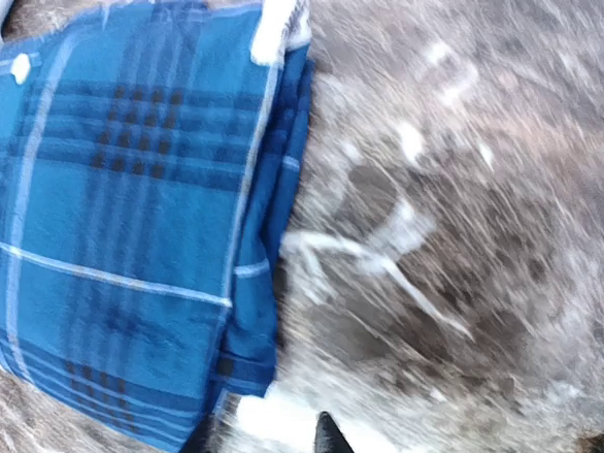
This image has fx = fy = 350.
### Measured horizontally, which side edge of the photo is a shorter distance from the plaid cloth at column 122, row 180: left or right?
left

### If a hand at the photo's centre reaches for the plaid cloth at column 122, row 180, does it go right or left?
left

